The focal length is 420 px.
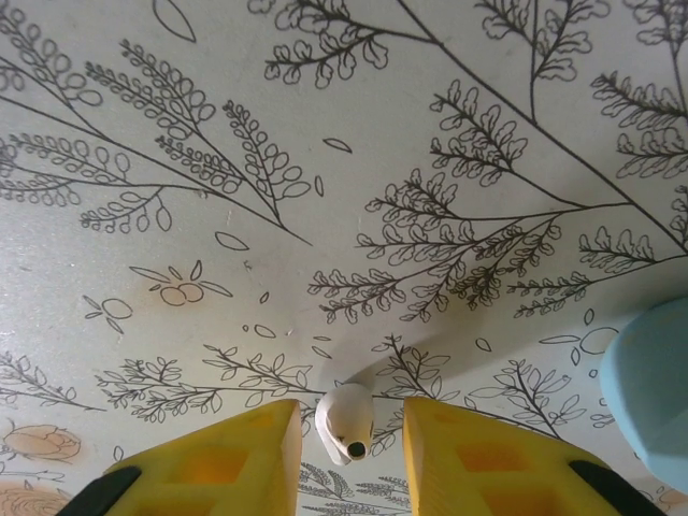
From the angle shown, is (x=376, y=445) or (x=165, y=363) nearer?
(x=165, y=363)

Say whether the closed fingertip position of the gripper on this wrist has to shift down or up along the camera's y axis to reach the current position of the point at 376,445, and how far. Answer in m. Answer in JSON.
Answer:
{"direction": "down", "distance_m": 0.018}

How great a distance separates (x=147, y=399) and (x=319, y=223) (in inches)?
2.60

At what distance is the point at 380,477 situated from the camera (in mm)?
128

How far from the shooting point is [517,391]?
107mm

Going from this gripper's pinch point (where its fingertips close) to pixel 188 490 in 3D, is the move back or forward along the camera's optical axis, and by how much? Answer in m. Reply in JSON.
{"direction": "back", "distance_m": 0.035}

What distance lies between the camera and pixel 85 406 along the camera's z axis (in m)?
0.104

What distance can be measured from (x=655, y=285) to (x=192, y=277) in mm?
97

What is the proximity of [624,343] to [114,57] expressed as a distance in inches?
4.44

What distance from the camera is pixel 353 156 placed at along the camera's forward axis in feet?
0.231

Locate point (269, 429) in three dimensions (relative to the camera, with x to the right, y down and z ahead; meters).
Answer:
(-0.014, 0.031, 0.075)

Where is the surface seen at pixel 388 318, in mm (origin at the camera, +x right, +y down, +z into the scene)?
(9, 13, 91)

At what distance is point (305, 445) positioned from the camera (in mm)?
117

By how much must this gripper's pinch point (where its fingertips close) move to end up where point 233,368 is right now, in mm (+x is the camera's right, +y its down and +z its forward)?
(-28, -10, 5)

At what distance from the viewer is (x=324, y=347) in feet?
0.314

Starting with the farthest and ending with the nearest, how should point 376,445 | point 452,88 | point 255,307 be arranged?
point 376,445, point 255,307, point 452,88

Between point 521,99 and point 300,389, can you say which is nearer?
point 521,99

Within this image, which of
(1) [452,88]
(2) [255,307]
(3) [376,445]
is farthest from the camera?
(3) [376,445]

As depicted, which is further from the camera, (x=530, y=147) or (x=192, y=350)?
(x=192, y=350)

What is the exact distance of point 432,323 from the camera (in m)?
0.093

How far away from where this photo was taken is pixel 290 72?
63 millimetres

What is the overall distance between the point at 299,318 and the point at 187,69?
5.2 cm

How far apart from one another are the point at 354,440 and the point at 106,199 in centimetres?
6.8

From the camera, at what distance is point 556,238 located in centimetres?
8.1

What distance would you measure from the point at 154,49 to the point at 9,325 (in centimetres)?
6.9

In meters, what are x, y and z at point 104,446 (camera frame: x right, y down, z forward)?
(-0.067, 0.052, 0.114)

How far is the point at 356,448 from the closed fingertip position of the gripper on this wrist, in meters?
0.006
